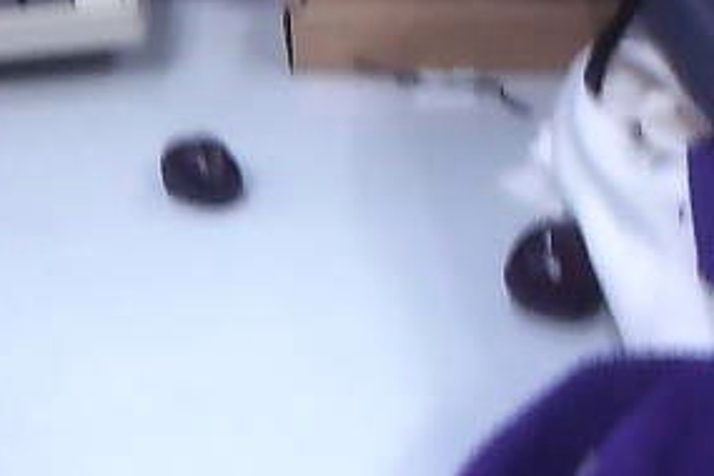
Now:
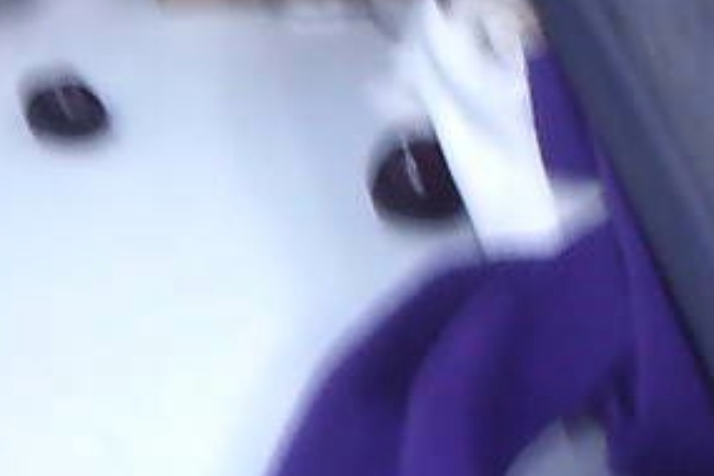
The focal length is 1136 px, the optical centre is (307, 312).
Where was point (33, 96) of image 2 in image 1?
[172, 158]
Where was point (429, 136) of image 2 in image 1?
[569, 225]
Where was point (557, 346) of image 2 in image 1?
out of view
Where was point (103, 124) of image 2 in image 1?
[240, 190]
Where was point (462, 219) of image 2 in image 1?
[601, 310]
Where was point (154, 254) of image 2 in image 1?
[286, 322]
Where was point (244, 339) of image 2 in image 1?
[376, 418]
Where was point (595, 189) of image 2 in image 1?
out of view
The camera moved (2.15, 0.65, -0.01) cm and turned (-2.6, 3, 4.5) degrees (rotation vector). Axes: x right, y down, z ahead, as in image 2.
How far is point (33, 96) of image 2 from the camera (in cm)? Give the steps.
In image 1: (172, 158)
Lens distortion: small
Without the rotation = (172, 158) rotated by (2.6, -3, -4.5) degrees = (96, 117)
Shift in x = 96 - 33 = 63 px
Pixels from centre = 96 - 307 = -211 px
Depth = (focal length × move right - pixels from centre × move ahead) / shift = (1136 × 2.15 - (-211) × (-0.01)) / 63 = (2442.4 - 2.11) / 63 = 2440.29 / 63 = 38.7 cm
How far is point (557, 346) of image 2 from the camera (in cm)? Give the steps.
In image 1: out of view, so can't triangulate
Depth by eye ≈ 24.6 cm
